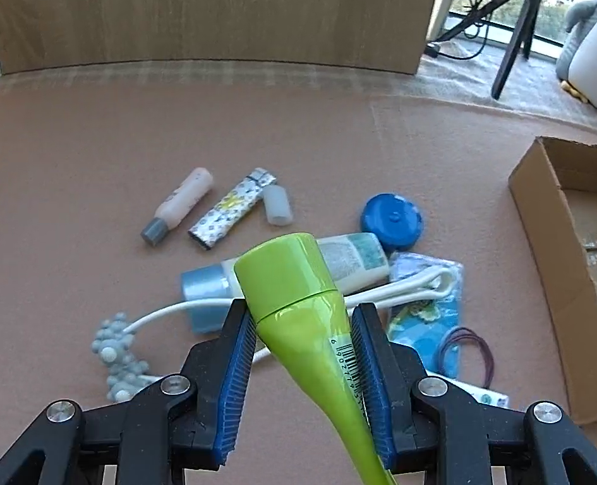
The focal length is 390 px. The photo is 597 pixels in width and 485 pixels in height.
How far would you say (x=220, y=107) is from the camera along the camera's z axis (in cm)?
36.7

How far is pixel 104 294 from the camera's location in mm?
256

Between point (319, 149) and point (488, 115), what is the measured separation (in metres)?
0.230

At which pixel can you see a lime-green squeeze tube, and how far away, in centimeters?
(295,283), 11.2 centimeters

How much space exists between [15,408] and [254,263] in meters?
0.233

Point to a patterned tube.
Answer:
(232, 208)

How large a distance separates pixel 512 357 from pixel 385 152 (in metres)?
0.219

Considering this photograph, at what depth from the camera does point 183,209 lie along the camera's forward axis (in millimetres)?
285

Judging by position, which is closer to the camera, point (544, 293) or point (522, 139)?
point (544, 293)

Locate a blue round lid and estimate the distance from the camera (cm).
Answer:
(393,220), 30.1 cm

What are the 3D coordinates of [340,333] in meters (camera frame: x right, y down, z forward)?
(0.012, 0.026, 0.109)

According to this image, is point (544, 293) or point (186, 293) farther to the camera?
point (544, 293)

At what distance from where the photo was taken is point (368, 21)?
1.260 feet

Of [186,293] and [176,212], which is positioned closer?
[186,293]

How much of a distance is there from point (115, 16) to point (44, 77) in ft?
0.401

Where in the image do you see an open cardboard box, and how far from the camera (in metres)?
(535, 182), 0.304 metres

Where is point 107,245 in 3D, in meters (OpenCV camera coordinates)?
(-0.148, 0.005, 0.276)

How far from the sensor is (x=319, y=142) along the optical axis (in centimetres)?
35.5

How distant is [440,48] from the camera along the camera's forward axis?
480mm

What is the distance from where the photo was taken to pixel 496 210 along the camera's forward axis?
33.6 centimetres

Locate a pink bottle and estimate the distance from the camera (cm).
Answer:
(181, 201), 28.4 cm

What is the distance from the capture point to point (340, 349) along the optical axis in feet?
0.348
